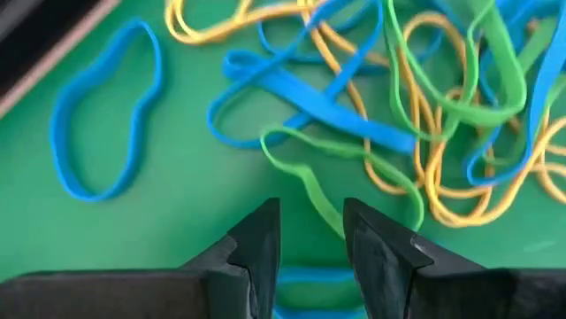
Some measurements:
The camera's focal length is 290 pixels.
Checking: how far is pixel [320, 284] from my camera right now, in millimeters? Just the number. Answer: 116
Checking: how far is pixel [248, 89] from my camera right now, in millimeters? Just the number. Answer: 118
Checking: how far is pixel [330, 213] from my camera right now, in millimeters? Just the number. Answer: 113
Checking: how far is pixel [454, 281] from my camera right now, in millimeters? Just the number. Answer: 46
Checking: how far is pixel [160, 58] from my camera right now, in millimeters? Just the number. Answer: 114
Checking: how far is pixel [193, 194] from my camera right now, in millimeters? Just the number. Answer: 118
